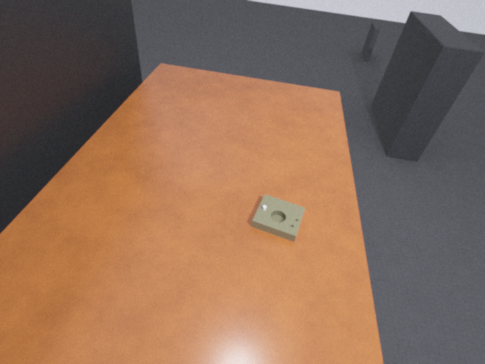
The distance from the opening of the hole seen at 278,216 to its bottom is 1.2 centimetres.
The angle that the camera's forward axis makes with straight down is 47°.
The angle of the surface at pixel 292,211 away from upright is 90°.
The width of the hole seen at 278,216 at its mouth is 2.7 centimetres.
